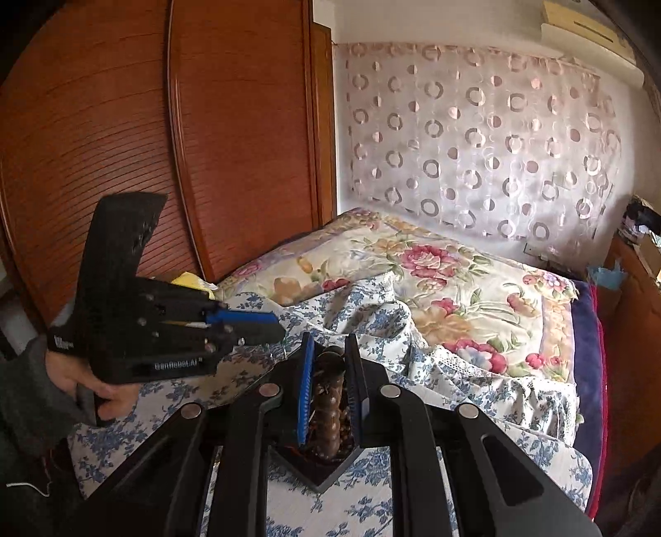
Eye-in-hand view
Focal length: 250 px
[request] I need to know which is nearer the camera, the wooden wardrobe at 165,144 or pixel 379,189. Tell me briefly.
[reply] Looks like the wooden wardrobe at 165,144.
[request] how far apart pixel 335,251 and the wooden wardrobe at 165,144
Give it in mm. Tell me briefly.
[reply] ~829 millimetres
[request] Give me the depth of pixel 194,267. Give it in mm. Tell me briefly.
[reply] 936 millimetres, roughly.
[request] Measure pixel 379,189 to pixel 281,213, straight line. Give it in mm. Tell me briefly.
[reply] Roughly 1217 millimetres in a straight line.
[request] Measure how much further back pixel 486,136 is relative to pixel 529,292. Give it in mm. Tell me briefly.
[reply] by 493 millimetres
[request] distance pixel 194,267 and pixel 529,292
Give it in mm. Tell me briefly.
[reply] approx 1413 millimetres
